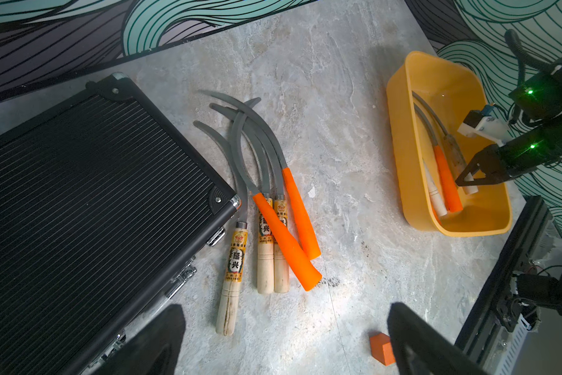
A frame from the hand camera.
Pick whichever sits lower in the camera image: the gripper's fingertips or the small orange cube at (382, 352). The small orange cube at (382, 352)
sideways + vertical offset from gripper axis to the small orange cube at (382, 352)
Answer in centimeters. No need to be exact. Right by 15 centimeters and down by 27 centimeters
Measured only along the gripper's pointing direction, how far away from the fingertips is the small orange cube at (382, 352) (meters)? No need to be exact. ~0.13 meters
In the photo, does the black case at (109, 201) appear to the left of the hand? Yep
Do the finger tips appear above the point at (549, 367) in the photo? Yep
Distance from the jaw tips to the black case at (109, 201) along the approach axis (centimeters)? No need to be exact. ~13 centimeters
